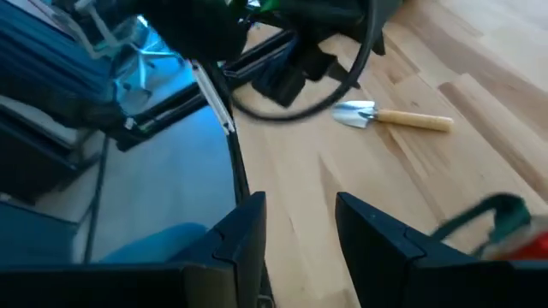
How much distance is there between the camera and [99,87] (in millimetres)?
2603

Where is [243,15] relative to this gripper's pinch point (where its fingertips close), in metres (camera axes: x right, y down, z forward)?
(-0.033, -0.105, 0.065)

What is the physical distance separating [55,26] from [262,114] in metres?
2.805

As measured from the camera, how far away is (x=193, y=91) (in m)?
0.604

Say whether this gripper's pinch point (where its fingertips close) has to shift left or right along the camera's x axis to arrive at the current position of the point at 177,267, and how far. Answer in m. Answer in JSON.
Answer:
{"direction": "left", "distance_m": 0.024}

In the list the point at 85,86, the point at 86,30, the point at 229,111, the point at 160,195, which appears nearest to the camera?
the point at 229,111

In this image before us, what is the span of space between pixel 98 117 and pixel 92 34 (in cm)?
194.6

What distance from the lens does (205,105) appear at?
58.9 centimetres

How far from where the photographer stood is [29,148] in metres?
2.007

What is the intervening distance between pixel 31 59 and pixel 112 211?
1.381 meters

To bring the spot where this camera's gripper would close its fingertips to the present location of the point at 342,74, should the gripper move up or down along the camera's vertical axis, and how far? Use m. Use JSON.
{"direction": "up", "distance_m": 0.097}

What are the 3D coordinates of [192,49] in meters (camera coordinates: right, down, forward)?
(-0.054, -0.065, 0.171)

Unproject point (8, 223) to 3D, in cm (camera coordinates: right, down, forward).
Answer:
(-154.5, 39.9, 156.8)

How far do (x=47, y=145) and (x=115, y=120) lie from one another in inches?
84.67

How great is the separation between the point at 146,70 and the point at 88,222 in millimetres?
1391

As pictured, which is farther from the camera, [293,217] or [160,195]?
[160,195]

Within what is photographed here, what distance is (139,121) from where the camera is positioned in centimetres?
62.8

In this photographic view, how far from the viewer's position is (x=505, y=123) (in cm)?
33.3

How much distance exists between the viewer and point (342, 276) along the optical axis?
0.326 m

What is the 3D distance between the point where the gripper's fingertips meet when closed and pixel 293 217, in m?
0.289

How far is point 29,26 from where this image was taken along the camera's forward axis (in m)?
2.153

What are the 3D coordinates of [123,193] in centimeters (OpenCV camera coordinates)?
(-106.7, 27.5, 189.2)

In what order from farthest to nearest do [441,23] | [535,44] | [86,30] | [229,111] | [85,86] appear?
[85,86] → [86,30] → [229,111] → [441,23] → [535,44]

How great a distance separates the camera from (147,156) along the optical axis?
1.982 metres

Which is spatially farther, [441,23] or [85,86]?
[85,86]
